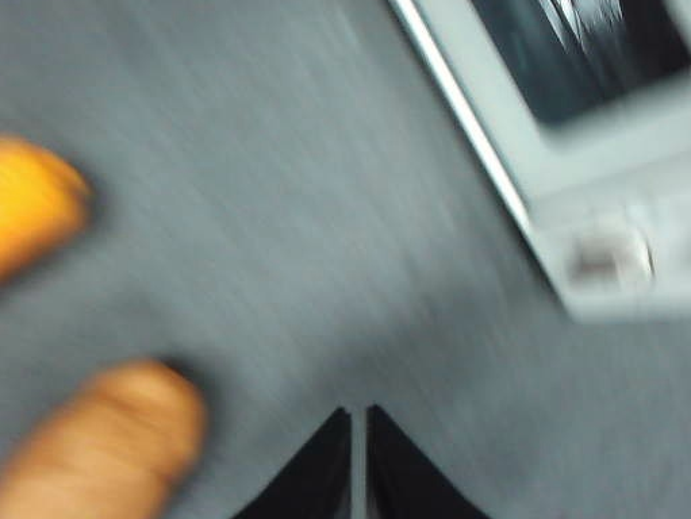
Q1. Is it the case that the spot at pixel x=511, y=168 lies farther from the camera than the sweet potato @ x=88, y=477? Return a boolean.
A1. True

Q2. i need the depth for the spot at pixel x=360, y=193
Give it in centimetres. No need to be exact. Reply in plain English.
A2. The camera is separated from the spot at pixel x=360, y=193 by 33 centimetres.

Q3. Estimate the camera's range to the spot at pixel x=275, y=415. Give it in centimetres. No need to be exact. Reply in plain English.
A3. The camera is separated from the spot at pixel x=275, y=415 by 30 centimetres.

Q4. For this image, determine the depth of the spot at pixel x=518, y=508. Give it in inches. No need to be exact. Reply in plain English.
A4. Relative to the camera, the spot at pixel x=518, y=508 sits at a depth of 14 inches.

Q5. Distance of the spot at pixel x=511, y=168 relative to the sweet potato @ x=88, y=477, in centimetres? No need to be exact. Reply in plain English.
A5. The direct distance between the sweet potato @ x=88, y=477 and the spot at pixel x=511, y=168 works out to 24 centimetres.

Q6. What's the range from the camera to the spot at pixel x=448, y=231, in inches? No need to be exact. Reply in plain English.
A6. Seen from the camera, the spot at pixel x=448, y=231 lies at a depth of 14 inches.

